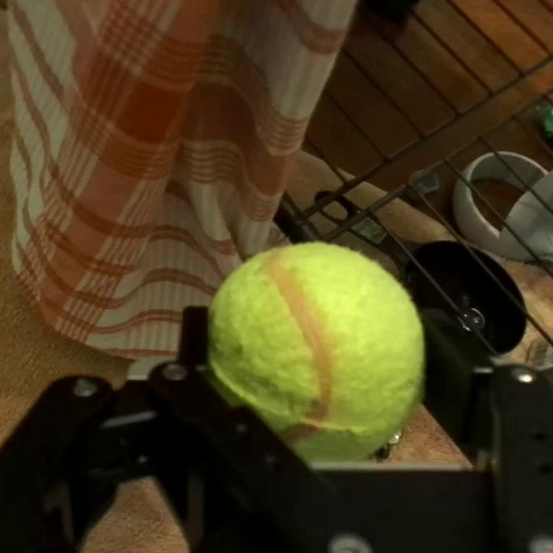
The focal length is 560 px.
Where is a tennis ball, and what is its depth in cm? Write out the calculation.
Position in the image: (326, 337)
Opposite edges: (229, 276), (409, 415)
Size in the image = √((409 - 229)² + (415 - 276)²) = 227 px
True size ≈ 6.0 cm
Distance from the camera = focal length × true size / size in the image = 560 × 6.0 / 227 = 14.8 cm
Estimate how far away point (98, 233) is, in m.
0.26
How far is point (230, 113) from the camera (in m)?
0.23
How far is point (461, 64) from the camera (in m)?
0.53
